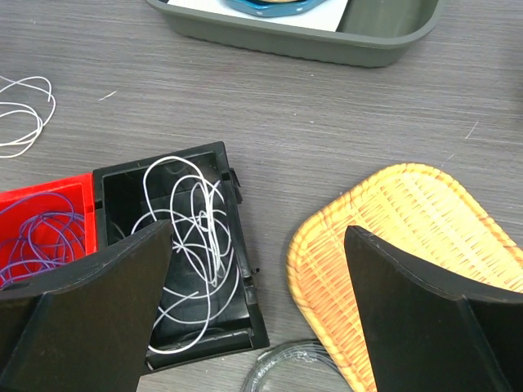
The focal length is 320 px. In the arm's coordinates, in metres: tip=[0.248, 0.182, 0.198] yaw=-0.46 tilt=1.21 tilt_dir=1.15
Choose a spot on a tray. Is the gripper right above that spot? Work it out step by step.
Tray: pixel (378, 30)
Spot straight below the gripper: (277, 273)
Error right in the picture ≈ 0.128 m
Error up in the picture ≈ 0.288 m
Picture right, in the arm's axes = (cos(yaw), sin(yaw)) = (cos(-0.46), sin(-0.46)) = (0.896, -0.444)
Picture up, in the arm's axes = (-sin(yaw), cos(yaw)) = (0.444, 0.896)
Move = error right * picture right + error up * picture up = 0.128 * (0.896, -0.444) + 0.288 * (0.444, 0.896) = (0.243, 0.201) m
Target = tip + move = (0.248, 0.182) + (0.243, 0.201) = (0.491, 0.383) m
Distance to move = sqrt(0.243^2 + 0.201^2) = 0.315 m
Lined up (within 0.02 m)? 0.315 >= 0.02, so no
